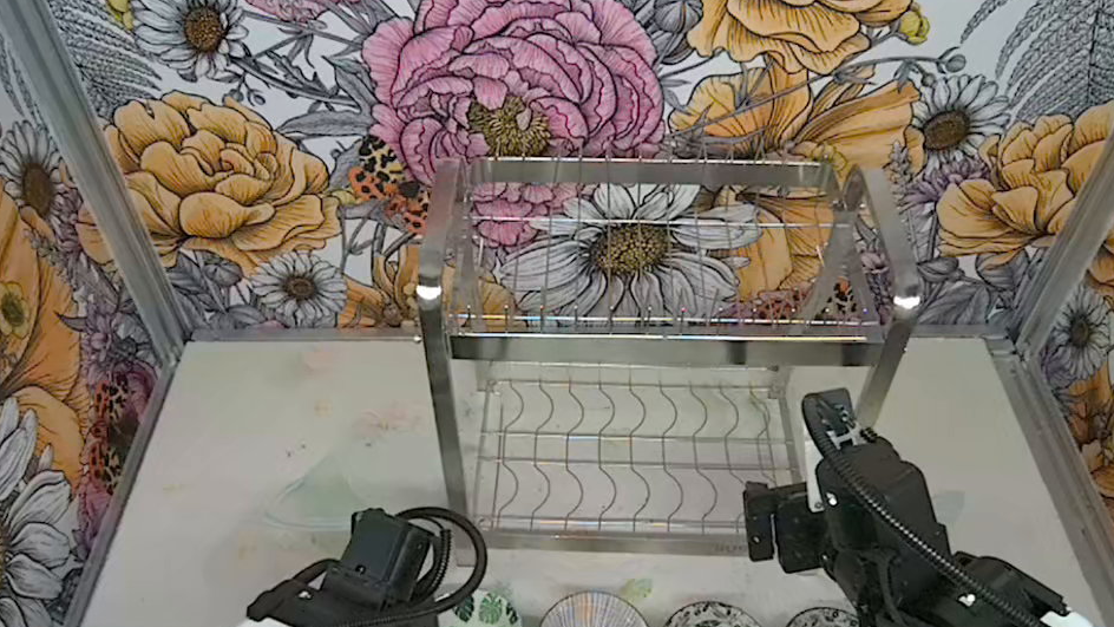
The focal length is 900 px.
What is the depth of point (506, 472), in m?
1.040
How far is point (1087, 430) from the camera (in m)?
1.163
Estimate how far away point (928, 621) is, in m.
0.566
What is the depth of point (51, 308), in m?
0.979
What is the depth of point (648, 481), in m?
1.031
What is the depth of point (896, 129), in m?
1.040
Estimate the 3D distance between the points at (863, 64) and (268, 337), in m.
0.833
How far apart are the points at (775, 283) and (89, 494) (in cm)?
90.0
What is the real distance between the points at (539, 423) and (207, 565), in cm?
41.0
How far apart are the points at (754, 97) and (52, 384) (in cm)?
83.2
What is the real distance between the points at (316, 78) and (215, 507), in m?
0.497
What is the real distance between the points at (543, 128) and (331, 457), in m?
0.467
